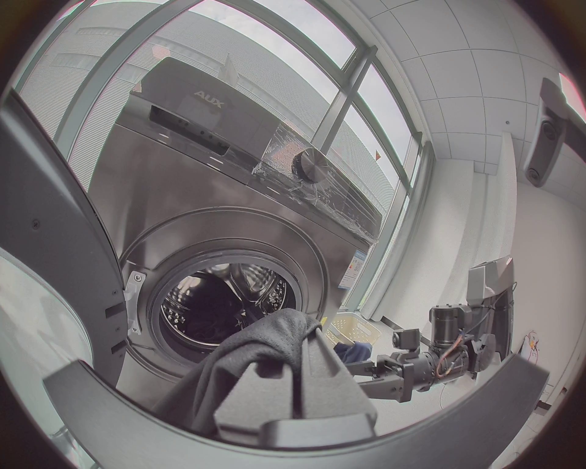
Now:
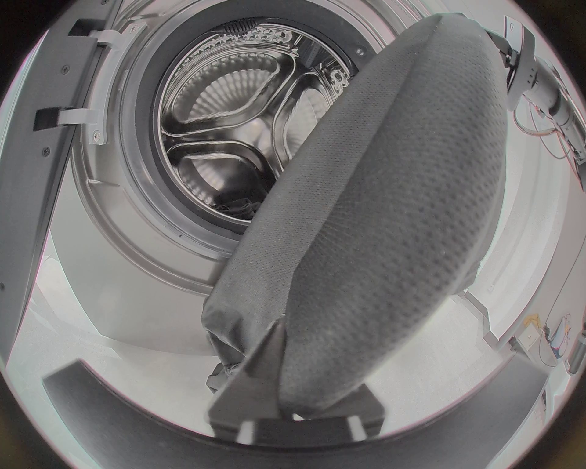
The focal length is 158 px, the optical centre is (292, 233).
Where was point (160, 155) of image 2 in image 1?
[165, 322]
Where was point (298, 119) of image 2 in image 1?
hidden
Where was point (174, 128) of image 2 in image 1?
hidden
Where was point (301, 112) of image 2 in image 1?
hidden
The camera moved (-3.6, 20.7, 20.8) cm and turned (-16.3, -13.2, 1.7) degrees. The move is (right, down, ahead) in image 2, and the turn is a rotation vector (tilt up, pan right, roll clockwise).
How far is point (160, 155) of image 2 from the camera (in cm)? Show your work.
Same point in image 1: (165, 322)
Lens distortion: too large to triangulate
Estimated depth ≈ 14.7 cm
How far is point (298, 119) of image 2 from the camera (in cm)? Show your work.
Same point in image 1: hidden, so can't triangulate
Estimated depth ≈ 37.2 cm
